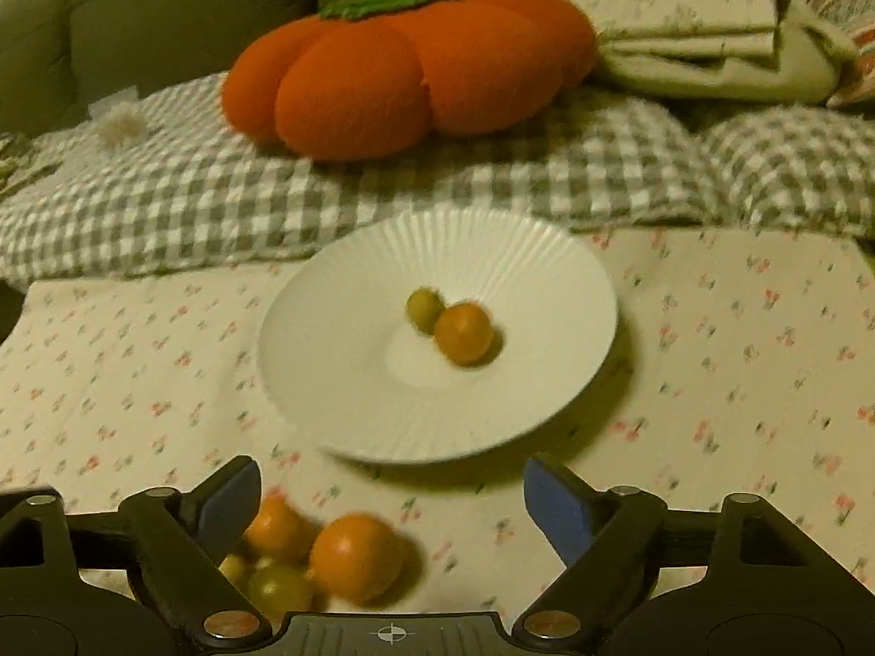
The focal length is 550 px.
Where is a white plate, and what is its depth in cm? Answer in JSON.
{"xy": [346, 367], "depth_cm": 33.9}
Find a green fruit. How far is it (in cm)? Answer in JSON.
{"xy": [423, 307], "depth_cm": 34.7}
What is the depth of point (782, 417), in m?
0.249
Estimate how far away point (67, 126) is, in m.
1.006
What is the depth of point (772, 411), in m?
0.255
